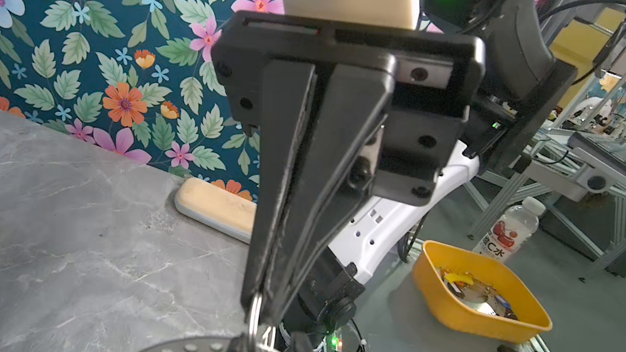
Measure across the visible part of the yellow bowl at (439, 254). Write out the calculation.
Actual span ~ 26.1 cm
Opposite edges: (413, 274), (550, 319)
Span in pixels = sqrt((550 - 413)**2 + (319 - 274)**2) = 144 px
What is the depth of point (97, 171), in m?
0.60
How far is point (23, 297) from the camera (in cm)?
39.5
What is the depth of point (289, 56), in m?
0.13
